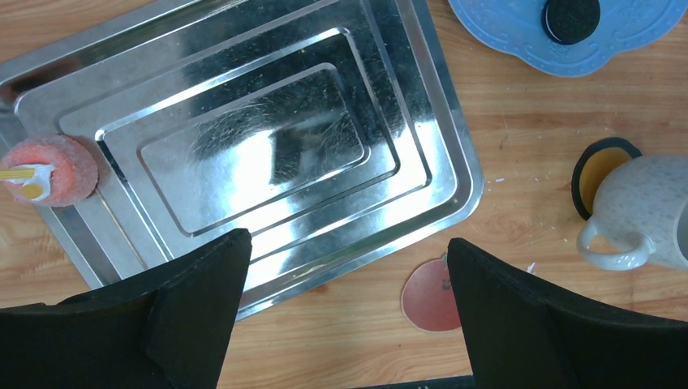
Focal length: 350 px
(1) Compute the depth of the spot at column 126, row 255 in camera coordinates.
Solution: 30.0 centimeters, roughly.
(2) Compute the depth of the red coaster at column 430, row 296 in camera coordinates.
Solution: 34.6 centimeters, roughly.
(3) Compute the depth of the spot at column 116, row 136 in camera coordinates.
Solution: 27.9 centimeters, roughly.
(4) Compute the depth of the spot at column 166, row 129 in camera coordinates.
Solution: 28.3 centimeters, roughly.
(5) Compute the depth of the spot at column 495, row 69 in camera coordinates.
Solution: 30.7 centimeters, roughly.
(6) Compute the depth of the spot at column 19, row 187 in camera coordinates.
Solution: 24.1 centimeters, roughly.
